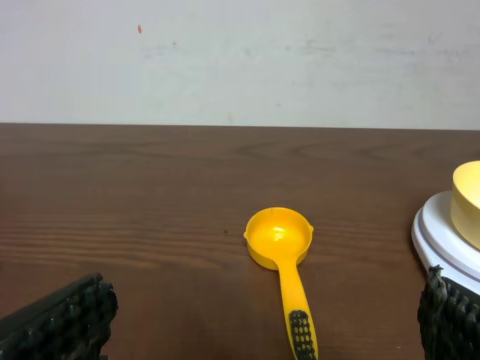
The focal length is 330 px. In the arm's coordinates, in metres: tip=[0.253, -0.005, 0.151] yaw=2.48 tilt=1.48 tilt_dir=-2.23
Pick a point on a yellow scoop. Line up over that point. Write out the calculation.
Yellow scoop: pixel (278, 234)
Where the gripper would land: below the image
Offset right in the image ≈ 0.013 m
Offset up in the image ≈ 0.205 m
Image right, in the arm's axes = (cos(yaw), sin(yaw)) = (cos(2.48), sin(2.48)) = (-0.789, 0.614)
Image up, in the arm's axes = (-sin(yaw), cos(yaw)) = (-0.614, -0.789)
Move = offset right * image right + offset up * image up = 0.013 * (-0.789, 0.614) + 0.205 * (-0.614, -0.789) = (-0.136, -0.154) m
Target = tip + move = (0.253, -0.005) + (-0.136, -0.154) = (0.117, -0.159) m
Distance to move = sqrt((-0.136)^2 + (-0.154)^2) = 0.205 m
Already lined up (within 0.02 m)? 0.205 >= 0.02, so no
